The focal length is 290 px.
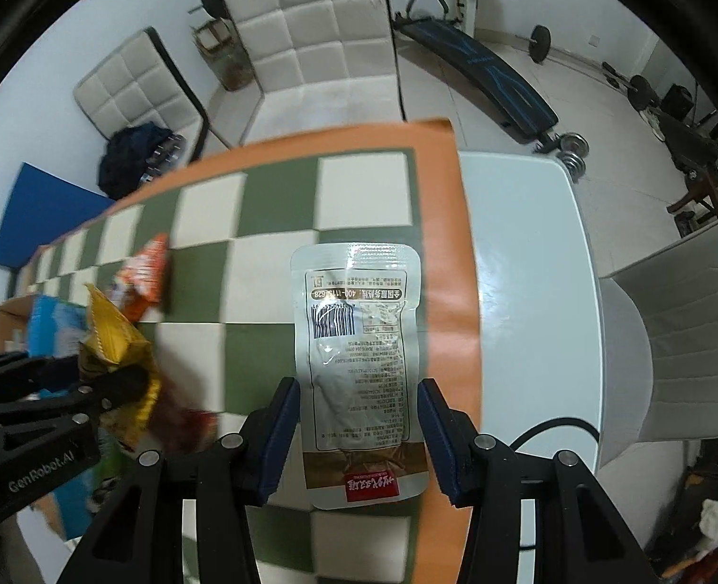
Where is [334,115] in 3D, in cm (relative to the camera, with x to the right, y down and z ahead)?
(-5.9, -43.8, 63.0)

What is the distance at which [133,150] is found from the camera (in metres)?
0.637

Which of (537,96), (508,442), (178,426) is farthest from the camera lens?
(537,96)

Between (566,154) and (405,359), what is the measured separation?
4.235 ft

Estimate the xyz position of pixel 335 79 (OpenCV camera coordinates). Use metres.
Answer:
(-0.065, -0.597, 0.658)

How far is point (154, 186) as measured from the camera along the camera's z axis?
10.93 inches

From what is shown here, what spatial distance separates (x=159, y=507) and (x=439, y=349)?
0.588ft

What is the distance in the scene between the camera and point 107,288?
25.4 cm

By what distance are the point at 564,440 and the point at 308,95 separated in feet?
2.881

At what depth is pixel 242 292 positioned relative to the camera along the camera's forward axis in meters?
0.223

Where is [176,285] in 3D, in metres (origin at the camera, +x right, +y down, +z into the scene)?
(-0.170, -0.009, 0.236)

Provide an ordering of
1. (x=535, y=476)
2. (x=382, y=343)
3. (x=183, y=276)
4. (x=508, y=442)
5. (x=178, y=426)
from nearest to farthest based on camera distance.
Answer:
(x=535, y=476) < (x=382, y=343) < (x=508, y=442) < (x=178, y=426) < (x=183, y=276)

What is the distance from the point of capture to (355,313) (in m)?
0.124

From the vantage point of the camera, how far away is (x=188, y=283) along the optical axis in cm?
23.3

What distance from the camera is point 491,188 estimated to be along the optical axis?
214mm

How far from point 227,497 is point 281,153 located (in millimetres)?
271

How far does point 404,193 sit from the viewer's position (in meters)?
0.221

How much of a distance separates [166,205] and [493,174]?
1.083 ft

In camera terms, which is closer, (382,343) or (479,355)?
(382,343)

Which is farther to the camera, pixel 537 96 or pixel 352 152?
pixel 537 96

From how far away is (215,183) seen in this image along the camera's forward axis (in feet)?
0.838

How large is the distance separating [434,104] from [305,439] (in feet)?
4.636
